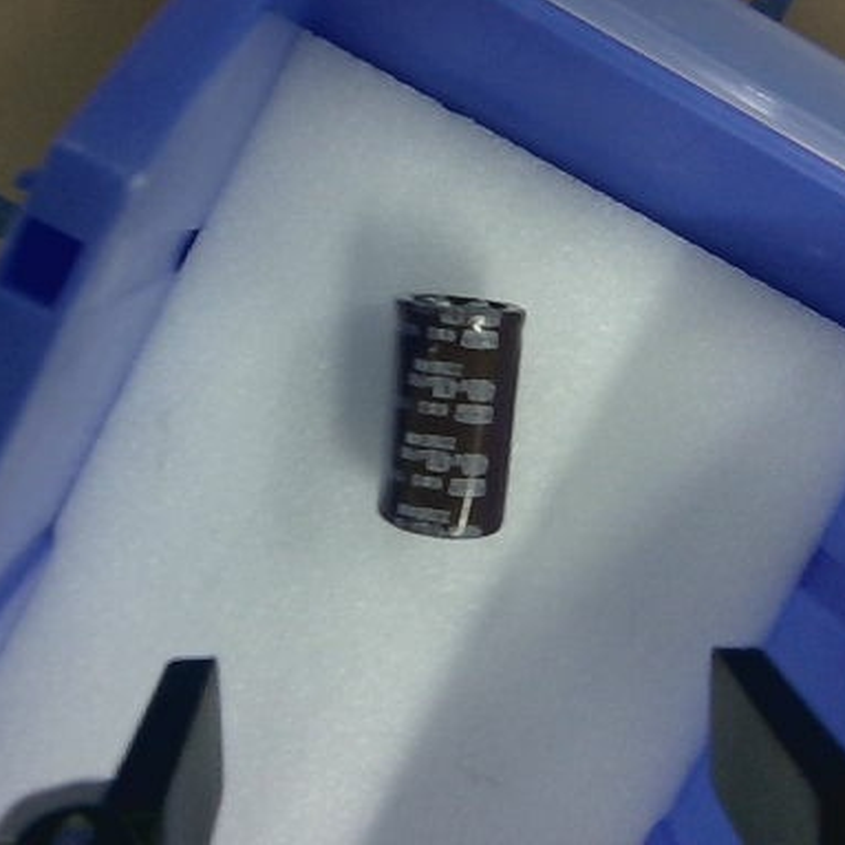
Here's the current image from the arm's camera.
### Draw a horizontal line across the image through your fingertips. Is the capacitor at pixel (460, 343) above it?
Yes.

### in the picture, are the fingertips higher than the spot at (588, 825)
Yes.

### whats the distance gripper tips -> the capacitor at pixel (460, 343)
~99mm.

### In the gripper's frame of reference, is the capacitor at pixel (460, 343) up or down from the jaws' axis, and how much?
44mm up.

